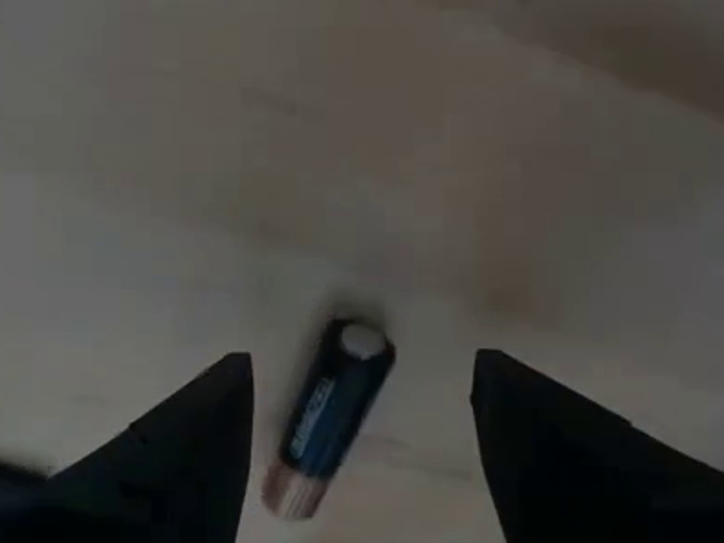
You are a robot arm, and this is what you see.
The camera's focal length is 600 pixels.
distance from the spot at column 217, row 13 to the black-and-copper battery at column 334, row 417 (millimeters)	75
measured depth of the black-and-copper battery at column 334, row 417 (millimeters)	118
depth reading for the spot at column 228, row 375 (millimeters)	93
